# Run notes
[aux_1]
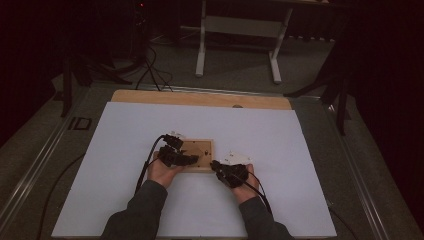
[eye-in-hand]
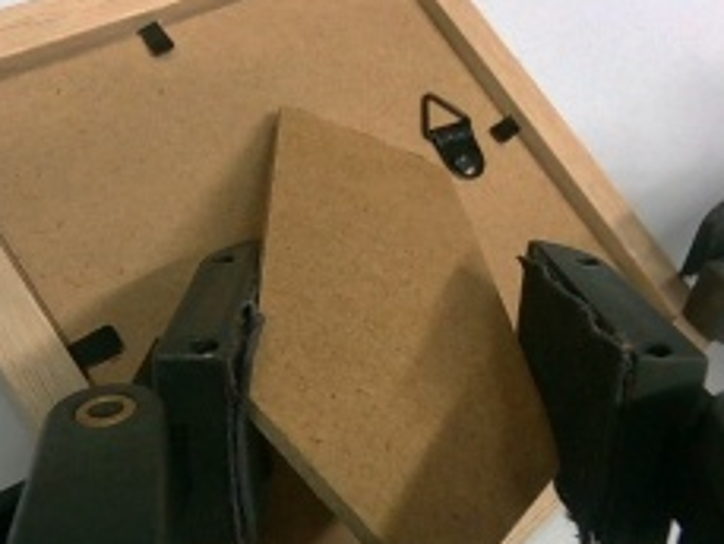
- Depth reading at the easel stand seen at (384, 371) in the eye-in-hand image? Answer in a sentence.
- The easel stand seen at (384, 371) in the eye-in-hand image sits about 8 centimetres away.
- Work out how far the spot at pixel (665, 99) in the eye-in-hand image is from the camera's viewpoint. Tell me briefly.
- Roughly 22 centimetres.
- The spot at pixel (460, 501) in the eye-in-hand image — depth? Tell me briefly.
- Approximately 7 centimetres.
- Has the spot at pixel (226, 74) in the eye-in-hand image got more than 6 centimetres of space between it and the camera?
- Yes
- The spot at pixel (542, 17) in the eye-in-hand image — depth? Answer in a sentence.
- That's 21 centimetres.
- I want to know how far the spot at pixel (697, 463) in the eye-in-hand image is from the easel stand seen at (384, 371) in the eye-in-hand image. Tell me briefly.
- Straight line: 3 centimetres.
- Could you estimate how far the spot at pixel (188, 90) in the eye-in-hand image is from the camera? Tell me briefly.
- Around 12 centimetres.
